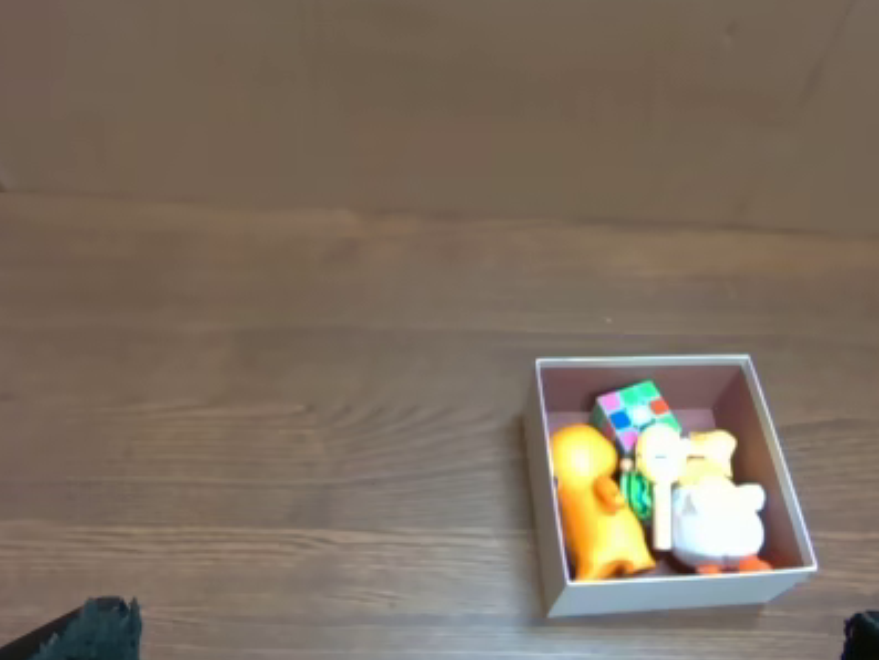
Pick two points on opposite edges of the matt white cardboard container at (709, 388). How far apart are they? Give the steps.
Real span ≈ 20.7 cm
Edges: (662, 357), (677, 607)
Apparent span = sqrt((677 - 662)^2 + (607 - 357)^2) = 250 px
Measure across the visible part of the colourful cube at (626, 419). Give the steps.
Real span ≈ 6.4 cm
Edges: (600, 431), (665, 402)
Apparent span = sqrt((665 - 600)^2 + (431 - 402)^2) = 71 px
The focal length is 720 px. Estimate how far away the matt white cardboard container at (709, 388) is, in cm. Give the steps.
Depth = focal length * real span / apparent span = 720 * 20.7 / 250 = 59.6 cm
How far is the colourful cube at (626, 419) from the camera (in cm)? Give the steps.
Depth = focal length * real span / apparent span = 720 * 6.4 / 71 = 64.9 cm
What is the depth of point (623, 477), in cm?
59.9
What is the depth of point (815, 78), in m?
0.673
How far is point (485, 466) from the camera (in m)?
0.648
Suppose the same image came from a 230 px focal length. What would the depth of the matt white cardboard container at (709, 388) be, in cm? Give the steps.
Depth = focal length * real span / apparent span = 230 * 20.7 / 250 = 19.0 cm
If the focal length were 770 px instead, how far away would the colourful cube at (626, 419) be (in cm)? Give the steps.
Depth = focal length * real span / apparent span = 770 * 6.4 / 71 = 69.4 cm
